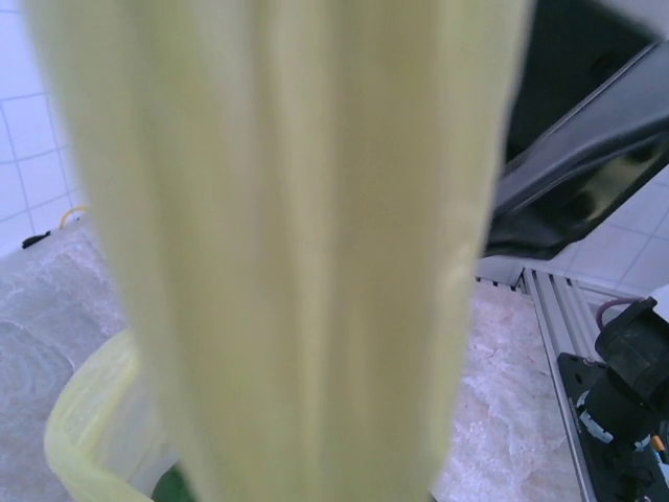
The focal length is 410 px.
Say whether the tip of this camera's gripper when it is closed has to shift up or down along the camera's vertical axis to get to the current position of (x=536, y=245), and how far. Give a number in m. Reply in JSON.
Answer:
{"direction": "up", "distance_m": 0.035}

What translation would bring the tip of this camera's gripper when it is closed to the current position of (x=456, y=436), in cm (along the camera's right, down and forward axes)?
(12.3, 15.2, 31.6)

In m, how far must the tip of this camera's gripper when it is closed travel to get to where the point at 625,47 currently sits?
0.12

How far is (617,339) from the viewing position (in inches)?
15.33

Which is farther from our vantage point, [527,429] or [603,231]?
[603,231]

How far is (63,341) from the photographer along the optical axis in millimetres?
440

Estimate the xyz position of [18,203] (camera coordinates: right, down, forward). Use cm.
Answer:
(-44.4, -7.0, 57.1)

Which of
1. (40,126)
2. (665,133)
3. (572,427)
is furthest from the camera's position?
(40,126)

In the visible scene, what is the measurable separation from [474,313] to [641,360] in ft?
0.77

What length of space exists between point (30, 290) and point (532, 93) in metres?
0.58

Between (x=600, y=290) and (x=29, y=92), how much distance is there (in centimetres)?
91.7

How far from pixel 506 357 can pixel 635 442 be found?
5.90 inches

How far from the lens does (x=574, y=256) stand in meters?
0.69

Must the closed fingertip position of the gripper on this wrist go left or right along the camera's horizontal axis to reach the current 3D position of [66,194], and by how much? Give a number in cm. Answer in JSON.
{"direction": "left", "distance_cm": 42.7}

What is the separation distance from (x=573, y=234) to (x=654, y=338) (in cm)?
33.7

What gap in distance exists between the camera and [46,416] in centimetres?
36.7

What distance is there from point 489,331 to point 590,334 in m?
0.16

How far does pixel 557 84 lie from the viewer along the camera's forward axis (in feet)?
0.41

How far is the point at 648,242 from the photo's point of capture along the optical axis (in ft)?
2.12

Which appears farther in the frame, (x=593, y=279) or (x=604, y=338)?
(x=593, y=279)

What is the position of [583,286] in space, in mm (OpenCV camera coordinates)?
(426, 56, 691)

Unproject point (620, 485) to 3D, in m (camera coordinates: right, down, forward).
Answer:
(0.272, 0.220, 0.384)

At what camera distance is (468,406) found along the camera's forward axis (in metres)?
0.45

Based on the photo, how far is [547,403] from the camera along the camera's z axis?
18.30 inches

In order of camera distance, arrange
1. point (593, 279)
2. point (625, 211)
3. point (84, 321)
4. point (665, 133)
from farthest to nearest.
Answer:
point (593, 279)
point (625, 211)
point (84, 321)
point (665, 133)

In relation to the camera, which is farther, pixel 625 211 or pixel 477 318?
pixel 625 211

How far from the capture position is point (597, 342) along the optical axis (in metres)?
0.41
